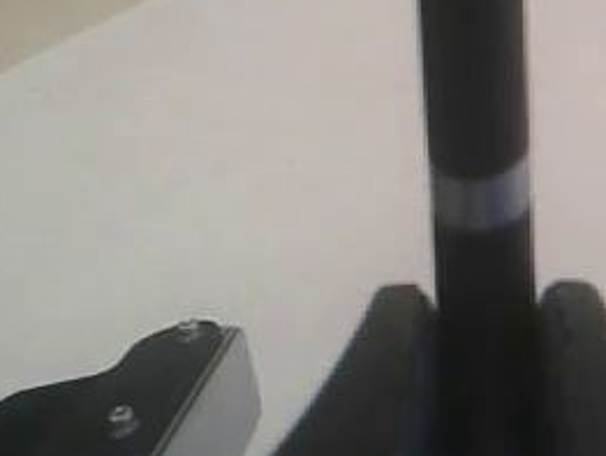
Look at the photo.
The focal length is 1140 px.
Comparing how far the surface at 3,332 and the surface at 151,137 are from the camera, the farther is the surface at 151,137.
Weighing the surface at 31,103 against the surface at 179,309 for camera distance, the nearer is the surface at 179,309.
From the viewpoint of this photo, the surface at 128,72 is 35.7 in away.
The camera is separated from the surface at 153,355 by 12.1 in.
